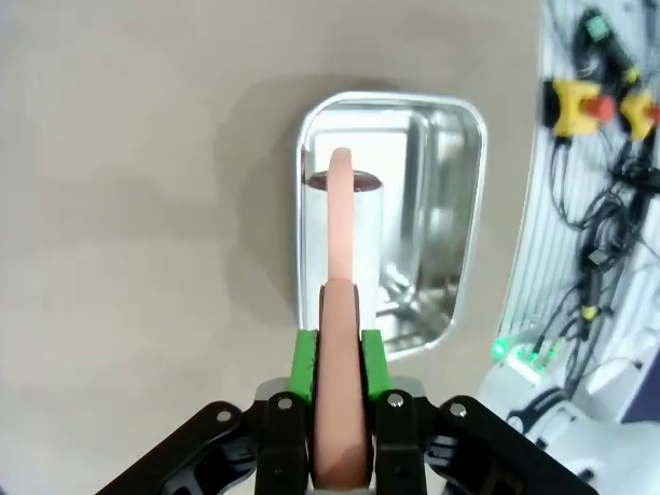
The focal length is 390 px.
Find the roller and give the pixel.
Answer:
(312,238)

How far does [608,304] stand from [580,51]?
582mm

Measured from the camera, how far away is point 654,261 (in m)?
0.729

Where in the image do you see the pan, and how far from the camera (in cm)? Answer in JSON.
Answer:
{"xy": [444, 202], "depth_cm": 28.3}

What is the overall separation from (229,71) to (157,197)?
9.2 cm

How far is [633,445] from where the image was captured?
39.6 centimetres

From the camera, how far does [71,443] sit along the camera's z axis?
27.7cm

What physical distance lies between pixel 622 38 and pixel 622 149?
0.224 m

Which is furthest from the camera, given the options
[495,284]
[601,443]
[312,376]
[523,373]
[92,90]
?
[523,373]

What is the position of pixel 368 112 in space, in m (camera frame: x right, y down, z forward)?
(0.026, -0.094, 0.261)

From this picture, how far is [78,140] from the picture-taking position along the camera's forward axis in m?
0.202

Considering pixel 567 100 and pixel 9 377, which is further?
pixel 567 100

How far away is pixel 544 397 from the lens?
561 millimetres

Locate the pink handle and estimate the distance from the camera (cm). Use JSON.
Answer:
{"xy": [341, 232], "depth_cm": 17.1}

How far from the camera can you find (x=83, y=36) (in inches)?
7.01

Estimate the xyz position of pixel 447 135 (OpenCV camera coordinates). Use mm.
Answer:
(84, -80, 265)

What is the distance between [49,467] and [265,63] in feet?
1.379

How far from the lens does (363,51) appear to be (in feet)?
0.806

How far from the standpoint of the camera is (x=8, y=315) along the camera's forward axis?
8.63 inches

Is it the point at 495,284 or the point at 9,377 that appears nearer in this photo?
the point at 9,377
